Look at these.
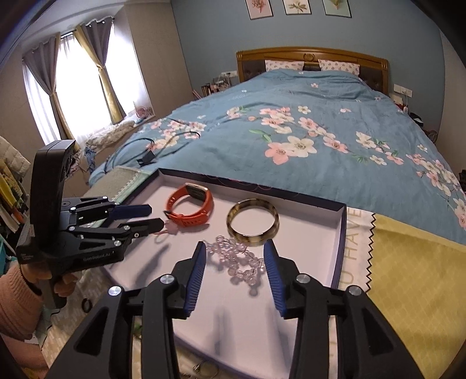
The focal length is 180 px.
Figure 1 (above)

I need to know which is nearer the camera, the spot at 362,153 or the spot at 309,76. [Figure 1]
spot at 362,153
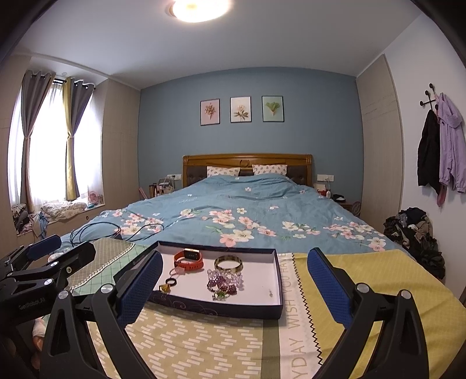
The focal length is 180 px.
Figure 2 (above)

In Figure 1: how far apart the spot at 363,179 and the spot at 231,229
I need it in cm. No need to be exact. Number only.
34
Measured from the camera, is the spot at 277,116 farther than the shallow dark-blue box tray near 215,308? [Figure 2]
yes
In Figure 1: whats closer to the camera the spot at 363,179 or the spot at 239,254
spot at 239,254
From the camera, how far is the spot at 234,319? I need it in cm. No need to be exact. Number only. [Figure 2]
23
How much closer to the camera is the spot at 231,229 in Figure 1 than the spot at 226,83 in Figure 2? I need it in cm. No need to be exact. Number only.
203
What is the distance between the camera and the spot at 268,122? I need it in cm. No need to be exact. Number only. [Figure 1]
54
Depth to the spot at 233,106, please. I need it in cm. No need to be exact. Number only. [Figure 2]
229
